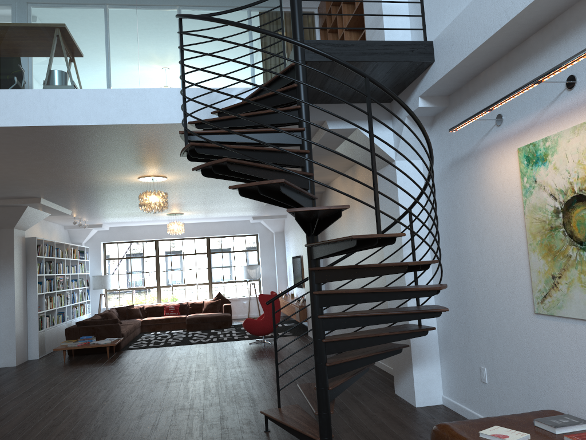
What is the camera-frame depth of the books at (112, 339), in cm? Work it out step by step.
Opposite edges: (105, 339), (122, 339)
True size parallel to the image plane ≈ 35.0 cm
Size in the image = 122 - 105 = 17 px
Focal length ≈ 510 px
Depth = focal length × true size / size in the image = 510 × 35.0 / 17 = 1050.0 cm
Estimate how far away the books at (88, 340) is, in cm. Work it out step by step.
Opposite edges: (78, 341), (95, 339)
True size parallel to the image plane ≈ 33.3 cm
Size in the image = √((95 - 78)² + (341 - 339)²) = 17 px
Depth = focal length × true size / size in the image = 510 × 33.3 / 17 = 999.0 cm
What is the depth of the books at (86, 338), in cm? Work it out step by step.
Opposite edges: (78, 339), (95, 339)
True size parallel to the image plane ≈ 34.2 cm
Size in the image = 95 - 78 = 17 px
Depth = focal length × true size / size in the image = 510 × 34.2 / 17 = 1026.0 cm
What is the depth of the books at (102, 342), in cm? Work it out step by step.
Opposite edges: (91, 342), (111, 341)
True size parallel to the image plane ≈ 38.4 cm
Size in the image = √((111 - 91)² + (342 - 341)²) = 20 px
Depth = focal length × true size / size in the image = 510 × 38.4 / 20 = 979.2 cm
